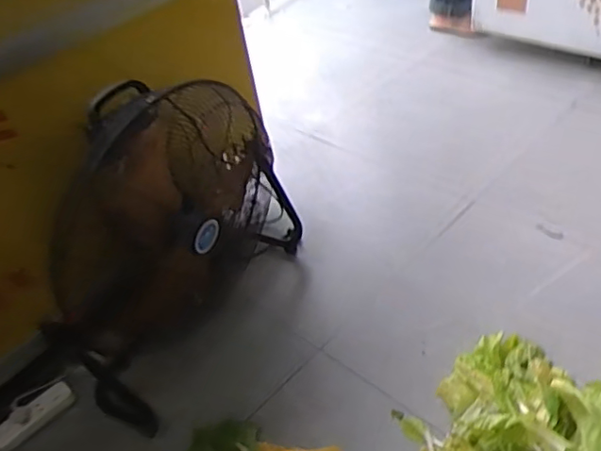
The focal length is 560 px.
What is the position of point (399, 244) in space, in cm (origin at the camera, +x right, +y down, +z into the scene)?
(23.6, 4.6, 132.0)

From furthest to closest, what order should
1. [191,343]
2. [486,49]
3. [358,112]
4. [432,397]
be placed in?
[486,49], [358,112], [191,343], [432,397]

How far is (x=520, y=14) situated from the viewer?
1915 mm

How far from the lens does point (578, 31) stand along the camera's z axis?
1.80m

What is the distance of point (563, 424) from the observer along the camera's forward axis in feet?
2.83

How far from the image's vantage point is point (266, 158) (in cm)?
128.1

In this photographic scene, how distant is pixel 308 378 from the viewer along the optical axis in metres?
1.11

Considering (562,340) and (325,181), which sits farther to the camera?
(325,181)

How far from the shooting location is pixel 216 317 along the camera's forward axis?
47.89 inches

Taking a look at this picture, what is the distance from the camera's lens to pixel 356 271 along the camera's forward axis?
4.198 ft

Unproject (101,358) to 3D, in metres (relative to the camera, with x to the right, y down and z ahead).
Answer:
(-0.389, 0.262, 1.136)

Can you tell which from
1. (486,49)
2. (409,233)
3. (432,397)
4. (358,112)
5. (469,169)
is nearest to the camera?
(432,397)

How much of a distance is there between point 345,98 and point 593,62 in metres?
0.87

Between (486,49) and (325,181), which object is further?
(486,49)

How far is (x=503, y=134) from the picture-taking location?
5.443ft

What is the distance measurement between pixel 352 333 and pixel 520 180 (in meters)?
0.66

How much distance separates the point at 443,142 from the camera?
1.65 m

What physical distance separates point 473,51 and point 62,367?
5.751 feet

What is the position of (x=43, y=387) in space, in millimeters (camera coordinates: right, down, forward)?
(-487, 310, 1111)

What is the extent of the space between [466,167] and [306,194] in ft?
1.47

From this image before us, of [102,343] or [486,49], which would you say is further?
[486,49]

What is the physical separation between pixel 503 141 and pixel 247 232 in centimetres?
86.6

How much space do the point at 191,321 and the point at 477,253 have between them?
0.66 metres
